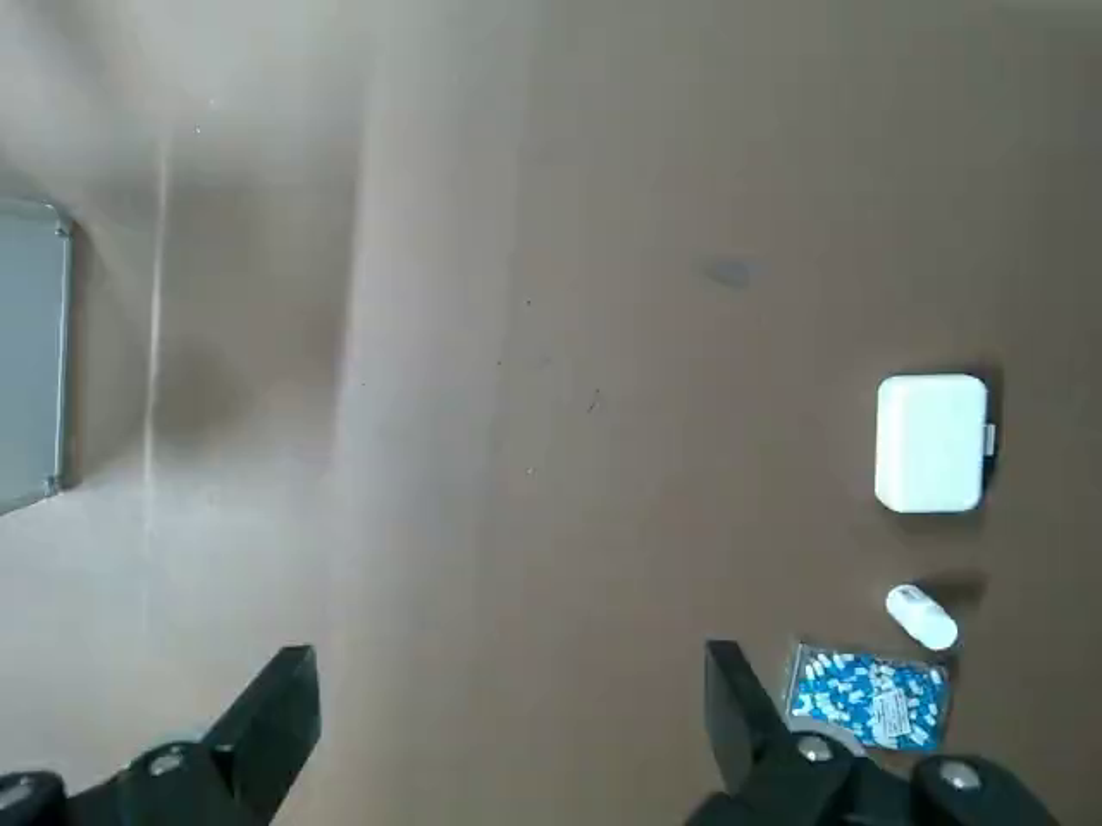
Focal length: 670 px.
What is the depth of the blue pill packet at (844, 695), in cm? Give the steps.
Physical span ~ 14.0 cm
Edge pixels: (787, 686), (947, 712)
Apparent span = sqrt((947 - 787)**2 + (712 - 686)**2) = 162 px
Distance = focal length * physical span / apparent span = 670 * 14.0 / 162 = 57.9 cm
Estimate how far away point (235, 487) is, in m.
0.579
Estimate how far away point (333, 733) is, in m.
0.612
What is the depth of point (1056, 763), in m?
0.588
